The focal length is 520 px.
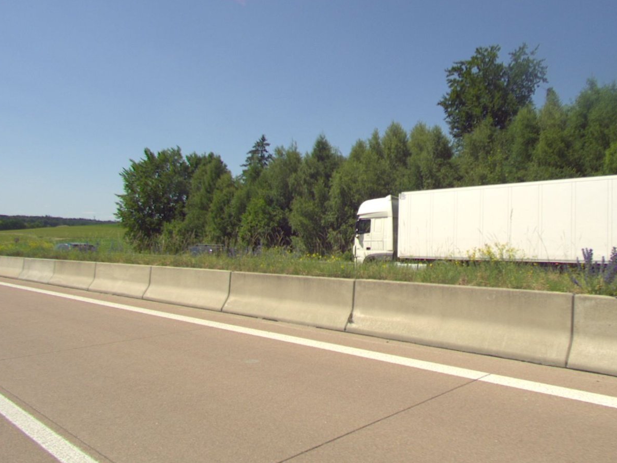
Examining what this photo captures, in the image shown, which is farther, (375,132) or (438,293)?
(375,132)

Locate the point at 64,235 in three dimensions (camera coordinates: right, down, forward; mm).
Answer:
(-8960, 140, 20292)

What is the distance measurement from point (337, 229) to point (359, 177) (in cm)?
656

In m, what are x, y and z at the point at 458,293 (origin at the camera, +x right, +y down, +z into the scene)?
(2.02, 0.80, 6.76)

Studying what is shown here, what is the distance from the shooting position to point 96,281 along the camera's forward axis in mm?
15868

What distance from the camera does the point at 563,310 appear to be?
5745 mm

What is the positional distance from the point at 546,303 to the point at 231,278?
21.5 ft

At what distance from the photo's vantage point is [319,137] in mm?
60211

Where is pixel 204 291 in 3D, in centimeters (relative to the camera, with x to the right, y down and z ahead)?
(-221, 126, 1150)

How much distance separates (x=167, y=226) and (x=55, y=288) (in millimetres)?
64184

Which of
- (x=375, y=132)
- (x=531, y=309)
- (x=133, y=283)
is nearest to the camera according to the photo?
(x=531, y=309)

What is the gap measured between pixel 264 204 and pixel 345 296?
2116 inches

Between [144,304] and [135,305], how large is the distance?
0.29 meters

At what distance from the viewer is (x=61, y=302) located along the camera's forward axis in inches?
532

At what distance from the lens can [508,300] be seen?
246 inches

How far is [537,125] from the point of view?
1597 inches

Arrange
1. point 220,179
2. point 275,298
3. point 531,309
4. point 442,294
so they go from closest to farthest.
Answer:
1. point 531,309
2. point 442,294
3. point 275,298
4. point 220,179

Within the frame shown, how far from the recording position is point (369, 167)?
48750 mm

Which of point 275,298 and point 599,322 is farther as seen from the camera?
point 275,298

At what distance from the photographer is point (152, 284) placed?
13.2 metres

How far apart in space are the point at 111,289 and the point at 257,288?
20.8 ft

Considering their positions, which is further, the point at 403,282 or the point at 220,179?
the point at 220,179

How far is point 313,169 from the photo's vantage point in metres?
54.9
